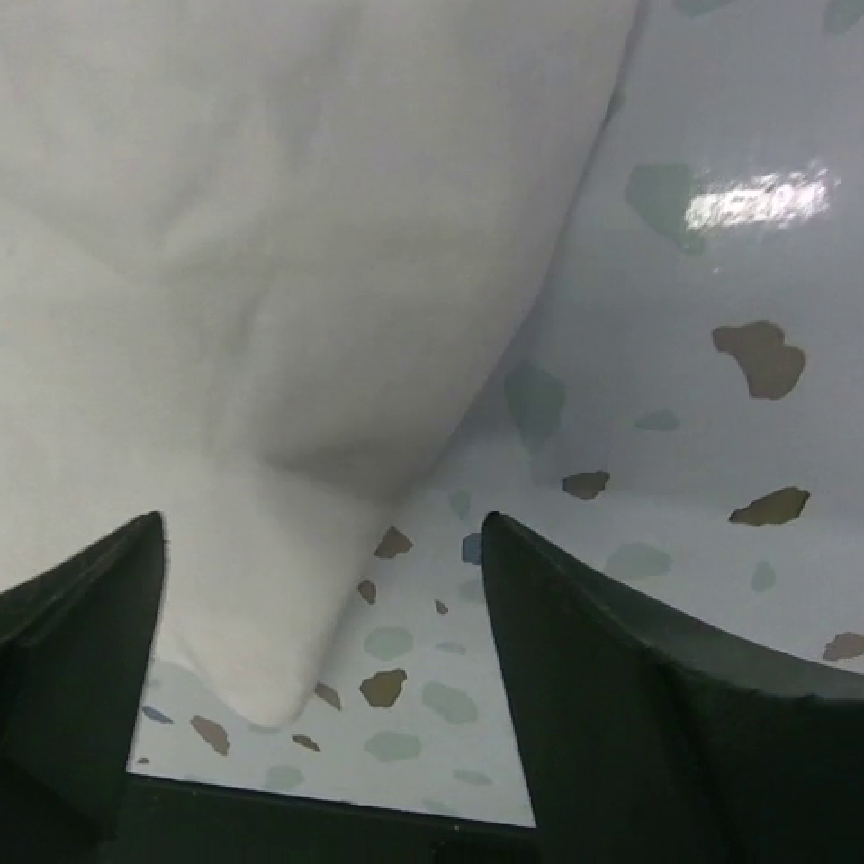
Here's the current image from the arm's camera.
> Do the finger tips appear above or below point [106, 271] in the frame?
In the frame, the finger tips are below point [106, 271].
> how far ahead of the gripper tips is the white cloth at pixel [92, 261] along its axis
0.052 m ahead.
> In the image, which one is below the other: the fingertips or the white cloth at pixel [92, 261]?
In the image, the fingertips are below the white cloth at pixel [92, 261].
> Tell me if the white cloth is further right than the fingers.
No.
